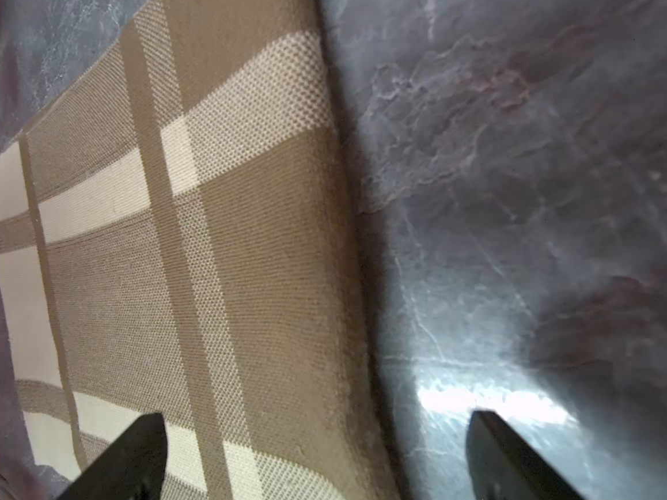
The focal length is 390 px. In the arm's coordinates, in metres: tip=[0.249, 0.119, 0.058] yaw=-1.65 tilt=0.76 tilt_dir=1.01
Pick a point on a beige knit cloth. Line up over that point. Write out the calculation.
Beige knit cloth: pixel (170, 216)
Spot straight below the gripper: (406, 359)
Offset right in the image ~ -0.124 m
Offset up in the image ~ 0.035 m
Image right, in the arm's axes = (cos(yaw), sin(yaw)) = (cos(-1.65), sin(-1.65)) = (-0.079, -0.997)
Image up, in the arm's axes = (-sin(yaw), cos(yaw)) = (0.997, -0.079)
Move = offset right * image right + offset up * image up = -0.124 * (-0.079, -0.997) + 0.035 * (0.997, -0.079) = (0.045, 0.121) m
Goal = tip + move = (0.249, 0.119) + (0.045, 0.121) = (0.294, 0.240) m
Length of the move = sqrt(0.045**2 + 0.121**2) = 0.129 m
Already lined up (within 0.02 m)? 0.129 >= 0.02, so no
